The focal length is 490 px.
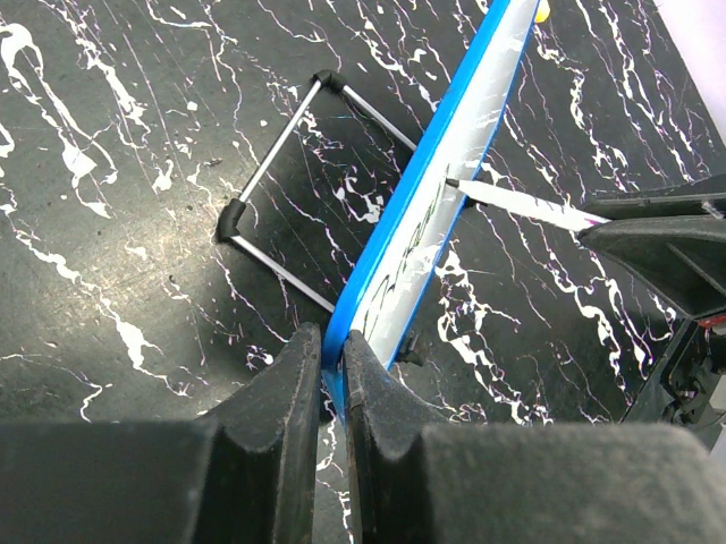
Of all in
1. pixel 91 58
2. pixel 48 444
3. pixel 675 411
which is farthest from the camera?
pixel 675 411

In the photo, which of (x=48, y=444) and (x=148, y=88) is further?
(x=148, y=88)

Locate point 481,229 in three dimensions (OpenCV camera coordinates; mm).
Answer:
(101, -36, 428)

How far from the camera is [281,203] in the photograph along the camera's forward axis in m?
0.337

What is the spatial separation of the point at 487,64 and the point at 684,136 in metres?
0.569

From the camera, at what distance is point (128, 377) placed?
274 mm

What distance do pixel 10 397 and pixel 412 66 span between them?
0.369 m

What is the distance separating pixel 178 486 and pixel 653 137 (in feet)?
2.229

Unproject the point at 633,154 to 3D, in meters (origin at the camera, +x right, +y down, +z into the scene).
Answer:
(0.302, -0.131, 0.561)

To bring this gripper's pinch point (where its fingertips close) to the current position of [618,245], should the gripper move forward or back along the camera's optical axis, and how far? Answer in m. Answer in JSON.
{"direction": "forward", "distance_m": 0.092}

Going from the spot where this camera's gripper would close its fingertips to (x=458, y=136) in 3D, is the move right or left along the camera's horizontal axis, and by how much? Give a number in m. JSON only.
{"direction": "right", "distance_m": 0.047}

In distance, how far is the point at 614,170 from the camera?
0.538m

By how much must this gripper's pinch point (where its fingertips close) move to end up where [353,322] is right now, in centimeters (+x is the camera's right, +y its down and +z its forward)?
(0.7, -0.5, -1.5)

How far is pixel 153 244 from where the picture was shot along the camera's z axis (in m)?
0.290

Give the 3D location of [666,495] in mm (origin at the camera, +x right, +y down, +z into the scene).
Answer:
(19, 14, 31)

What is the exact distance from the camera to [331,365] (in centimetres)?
13.3

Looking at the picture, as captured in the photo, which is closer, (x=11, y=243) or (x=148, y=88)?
(x=11, y=243)

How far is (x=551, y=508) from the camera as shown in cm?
3.1

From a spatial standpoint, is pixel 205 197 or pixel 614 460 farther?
pixel 205 197

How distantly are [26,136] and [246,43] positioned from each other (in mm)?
156

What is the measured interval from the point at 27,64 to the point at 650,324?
0.592 m

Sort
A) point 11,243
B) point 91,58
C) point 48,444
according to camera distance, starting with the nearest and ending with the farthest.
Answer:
point 48,444 < point 11,243 < point 91,58

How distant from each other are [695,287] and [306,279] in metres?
0.224

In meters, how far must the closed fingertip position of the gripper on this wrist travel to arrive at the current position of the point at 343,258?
0.209

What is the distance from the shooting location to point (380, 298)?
6.73 inches

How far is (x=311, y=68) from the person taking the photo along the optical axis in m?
0.363

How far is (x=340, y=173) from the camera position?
364 millimetres
